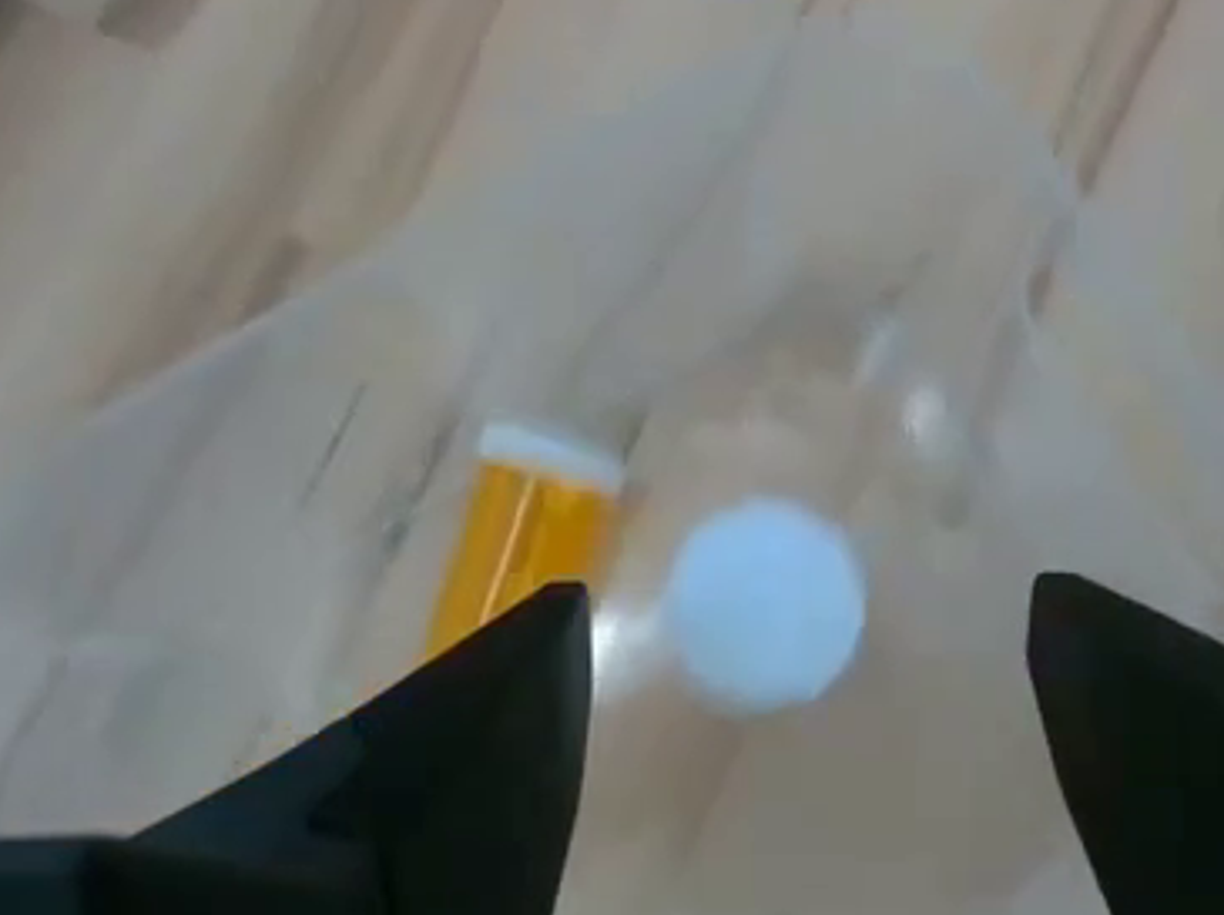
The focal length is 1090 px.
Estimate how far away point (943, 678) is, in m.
0.203
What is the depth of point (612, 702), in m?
0.206
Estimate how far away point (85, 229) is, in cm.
23.3
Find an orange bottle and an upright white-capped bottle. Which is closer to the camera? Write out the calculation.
Orange bottle: at (528, 534), depth ≈ 18.8 cm
Upright white-capped bottle: at (766, 601), depth ≈ 14.3 cm
Comparison: 14.3 < 18.8
Closer: upright white-capped bottle
